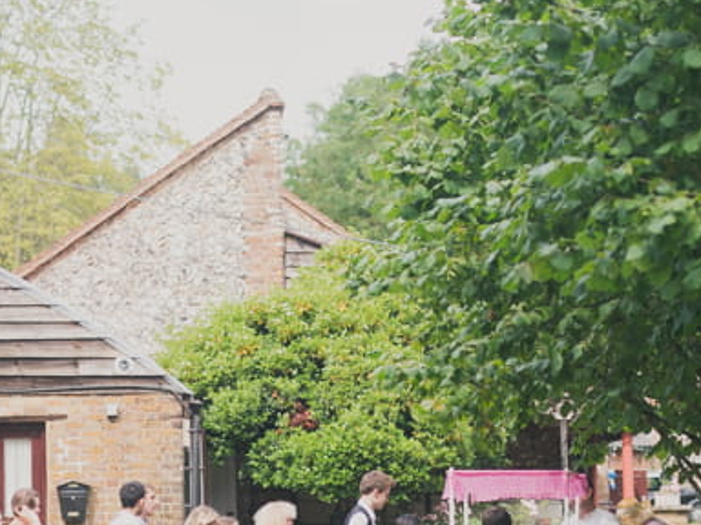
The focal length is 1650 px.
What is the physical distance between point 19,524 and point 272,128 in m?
17.2

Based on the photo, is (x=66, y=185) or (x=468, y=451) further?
(x=66, y=185)

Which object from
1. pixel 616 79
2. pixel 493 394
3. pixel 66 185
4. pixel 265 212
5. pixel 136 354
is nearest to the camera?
pixel 616 79

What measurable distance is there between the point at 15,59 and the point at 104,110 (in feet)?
9.09

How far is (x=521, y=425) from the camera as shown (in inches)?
523

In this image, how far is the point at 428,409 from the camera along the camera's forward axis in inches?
543

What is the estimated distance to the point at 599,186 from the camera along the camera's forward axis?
7.68 meters

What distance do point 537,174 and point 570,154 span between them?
839 millimetres

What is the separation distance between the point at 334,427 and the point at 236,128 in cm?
813

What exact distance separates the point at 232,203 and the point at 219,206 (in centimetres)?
24

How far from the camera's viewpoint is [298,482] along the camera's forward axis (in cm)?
2285

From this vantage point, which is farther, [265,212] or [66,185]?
[66,185]

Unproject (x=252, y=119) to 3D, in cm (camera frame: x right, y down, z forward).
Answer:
(-173, -253, 2942)

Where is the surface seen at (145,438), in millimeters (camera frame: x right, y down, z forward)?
(-2419, 2076, 19412)

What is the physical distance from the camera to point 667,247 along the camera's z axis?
289 inches

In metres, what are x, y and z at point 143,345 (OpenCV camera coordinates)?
(-3.70, 1.49, 29.52)

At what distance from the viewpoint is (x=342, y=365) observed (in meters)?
23.4

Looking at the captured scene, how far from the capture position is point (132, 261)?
1182 inches

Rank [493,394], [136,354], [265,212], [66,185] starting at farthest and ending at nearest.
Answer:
[66,185] → [265,212] → [136,354] → [493,394]

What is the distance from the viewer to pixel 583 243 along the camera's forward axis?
7.63 m

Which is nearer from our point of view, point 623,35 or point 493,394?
point 623,35

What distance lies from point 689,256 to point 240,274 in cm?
2165

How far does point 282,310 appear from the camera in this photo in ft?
79.7
